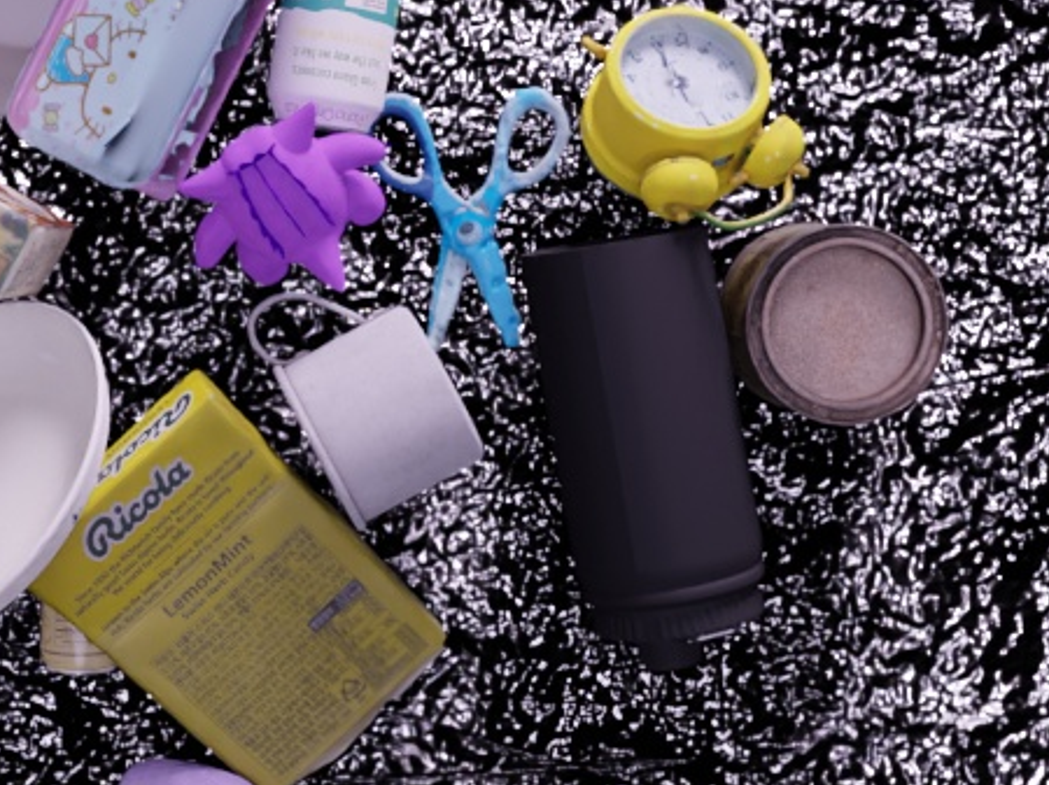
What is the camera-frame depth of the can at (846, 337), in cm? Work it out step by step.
Edge pixels: (723, 315), (945, 315)
Actual size across the line of sight: about 10.2 cm
Size in pixels = 945 - 723 = 222 px
Focal length: about 2140 px
Distance = focal length * actual size / size in pixels = 2140 * 10.2 / 222 = 98.3 cm
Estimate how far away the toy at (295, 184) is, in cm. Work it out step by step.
Edge pixels: (178, 192), (385, 192)
Actual size across the line of sight: about 9.4 cm
Size in pixels = 385 - 178 = 207 px
Distance = focal length * actual size / size in pixels = 2140 * 9.4 / 207 = 97.2 cm
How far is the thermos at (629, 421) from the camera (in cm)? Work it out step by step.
Edge pixels: (612, 239), (688, 665)
Actual size across the line of sight: about 19.7 cm
Size in pixels = sqrt((688 - 612)^2 + (665 - 239)^2) = 433 px
Distance = focal length * actual size / size in pixels = 2140 * 19.7 / 433 = 97.4 cm
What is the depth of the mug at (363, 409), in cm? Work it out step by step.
Edge pixels: (291, 289), (411, 498)
Actual size across the line of sight: about 11.1 cm
Size in pixels = sqrt((411 - 291)^2 + (498 - 289)^2) = 241 px
Distance = focal length * actual size / size in pixels = 2140 * 11.1 / 241 = 98.6 cm
